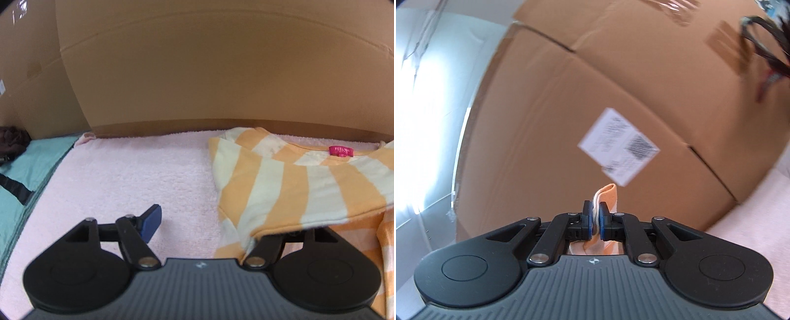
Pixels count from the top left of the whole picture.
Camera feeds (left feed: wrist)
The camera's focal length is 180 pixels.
Give the 3D distance separating the cardboard wall at pixel (x=197, y=74) and the surface at (x=208, y=225).
(1) 112 millimetres
(2) 366 millimetres
(3) 247 millimetres
(4) 166 millimetres
(4)
Estimate how far from the lens the cardboard wall at pixel (x=197, y=74) is.
(1) 113 millimetres
(2) 198 millimetres
(2)
Give me the depth of the surface at (x=196, y=11).
(1) 210 millimetres
(2) 97 millimetres
(3) 143 millimetres
(3)
Which is closest to the camera between the pink fleece blanket at pixel (x=138, y=182) and the surface at (x=123, y=138)?
(1) the pink fleece blanket at pixel (x=138, y=182)
(2) the surface at (x=123, y=138)
(1)
Estimate the distance between the camera and the pink neck label at pixel (x=341, y=150).
(1) 118 millimetres
(2) 72 millimetres
(3) 313 millimetres
(4) 192 millimetres
(4)
What's the straight distance from the pink neck label at pixel (x=341, y=150) over to the surface at (x=175, y=217)?
(1) 503 millimetres
(2) 222 millimetres
(3) 334 millimetres
(2)
Range to the surface at (x=208, y=225)?
(1) 236 millimetres
(2) 155 millimetres
(2)
